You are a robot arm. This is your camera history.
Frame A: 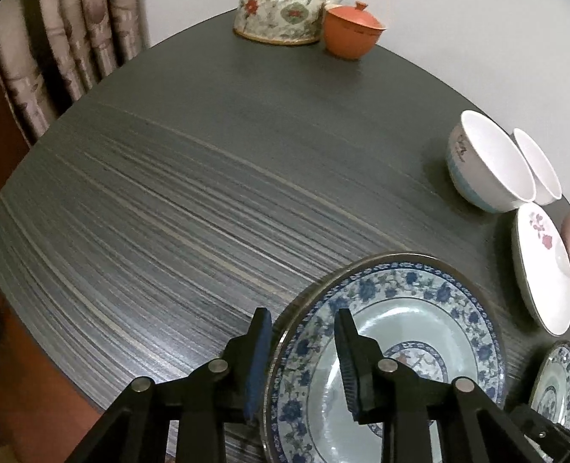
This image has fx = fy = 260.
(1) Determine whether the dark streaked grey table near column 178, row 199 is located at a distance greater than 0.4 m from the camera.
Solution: no
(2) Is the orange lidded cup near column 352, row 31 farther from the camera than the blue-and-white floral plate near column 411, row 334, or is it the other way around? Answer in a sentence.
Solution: Between the orange lidded cup near column 352, row 31 and the blue-and-white floral plate near column 411, row 334, the object deeper in the scene is the orange lidded cup.
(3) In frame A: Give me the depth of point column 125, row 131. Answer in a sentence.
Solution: Seen from the camera, point column 125, row 131 lies at a depth of 0.196 m.
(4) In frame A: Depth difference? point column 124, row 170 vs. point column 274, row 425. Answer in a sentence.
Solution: From the camera, point column 124, row 170 is more distant than point column 274, row 425 by 0.072 m.
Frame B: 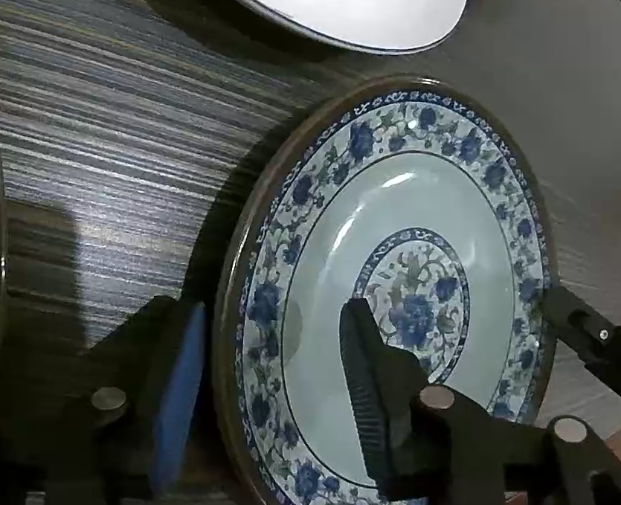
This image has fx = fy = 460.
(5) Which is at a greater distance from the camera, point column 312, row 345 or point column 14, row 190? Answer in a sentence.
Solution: In this photo, of point column 312, row 345 and point column 14, row 190, the more distant one is point column 312, row 345.
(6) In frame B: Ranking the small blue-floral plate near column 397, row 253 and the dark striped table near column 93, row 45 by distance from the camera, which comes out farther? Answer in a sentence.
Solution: Of the two, the small blue-floral plate near column 397, row 253 and the dark striped table near column 93, row 45, the farther is the small blue-floral plate.
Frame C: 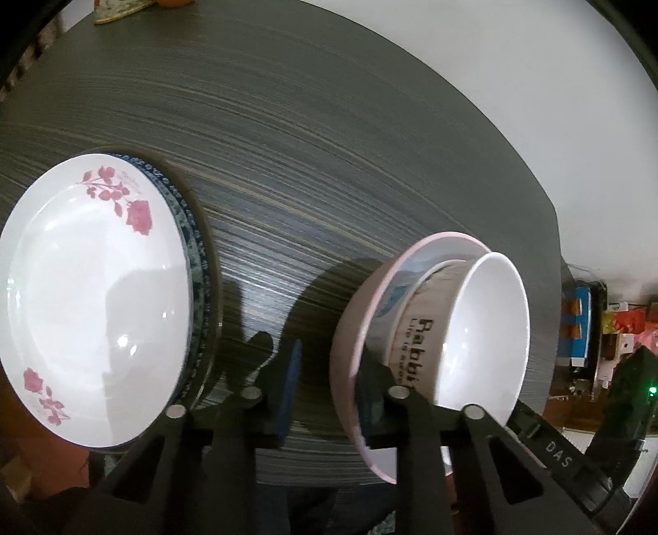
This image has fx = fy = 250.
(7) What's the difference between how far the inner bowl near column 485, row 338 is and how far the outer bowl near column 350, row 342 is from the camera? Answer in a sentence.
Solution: Relative to the outer bowl near column 350, row 342, the inner bowl near column 485, row 338 is further back by 0.043 m.
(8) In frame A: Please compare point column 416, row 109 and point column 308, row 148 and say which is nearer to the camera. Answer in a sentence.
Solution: Comparing how far point column 416, row 109 and point column 308, row 148 are from the camera, the nearer is point column 308, row 148.
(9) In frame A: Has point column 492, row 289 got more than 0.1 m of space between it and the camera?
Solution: yes
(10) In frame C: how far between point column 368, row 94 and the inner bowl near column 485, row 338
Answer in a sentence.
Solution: Measured in 3D, the distance from point column 368, row 94 to the inner bowl near column 485, row 338 is 0.248 m.
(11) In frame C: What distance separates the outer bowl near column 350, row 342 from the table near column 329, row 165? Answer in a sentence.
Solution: Taking depth into account, the outer bowl near column 350, row 342 and the table near column 329, row 165 are 0.137 m apart.
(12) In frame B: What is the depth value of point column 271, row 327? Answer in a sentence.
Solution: Point column 271, row 327 appears at a camera distance of 0.147 m.
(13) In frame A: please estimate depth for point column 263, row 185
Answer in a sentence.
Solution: The distance from the camera to point column 263, row 185 is 0.192 m.
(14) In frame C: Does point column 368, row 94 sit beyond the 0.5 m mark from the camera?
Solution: no
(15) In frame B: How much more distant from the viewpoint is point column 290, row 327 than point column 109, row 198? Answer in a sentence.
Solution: The extra depth of point column 290, row 327 over point column 109, row 198 is 0.026 m.
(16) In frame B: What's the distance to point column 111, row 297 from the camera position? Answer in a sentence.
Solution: Along the camera's viewing axis, point column 111, row 297 is 0.128 m out.
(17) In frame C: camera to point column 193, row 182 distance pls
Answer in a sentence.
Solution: Measured from the camera, point column 193, row 182 is 0.138 m away.
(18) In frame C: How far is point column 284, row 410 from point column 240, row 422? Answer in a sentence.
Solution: Going straight from point column 284, row 410 to point column 240, row 422 covers 0.015 m.
